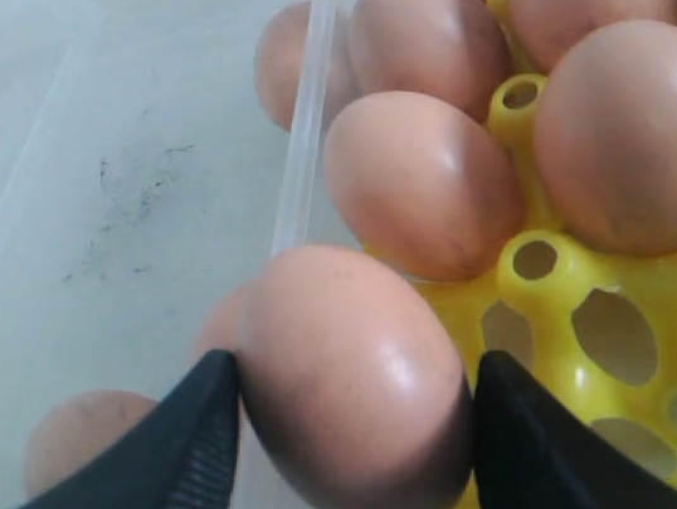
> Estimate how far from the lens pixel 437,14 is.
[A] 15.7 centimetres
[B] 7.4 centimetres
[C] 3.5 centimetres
[A] 15.7 centimetres
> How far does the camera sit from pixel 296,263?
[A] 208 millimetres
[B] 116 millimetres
[B] 116 millimetres
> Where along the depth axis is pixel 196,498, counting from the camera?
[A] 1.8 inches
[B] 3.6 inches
[B] 3.6 inches
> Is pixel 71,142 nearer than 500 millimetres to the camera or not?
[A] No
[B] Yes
[B] Yes
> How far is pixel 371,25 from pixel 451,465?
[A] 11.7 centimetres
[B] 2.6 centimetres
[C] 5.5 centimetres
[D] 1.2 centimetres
[A] 11.7 centimetres
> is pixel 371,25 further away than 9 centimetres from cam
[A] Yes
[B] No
[A] Yes
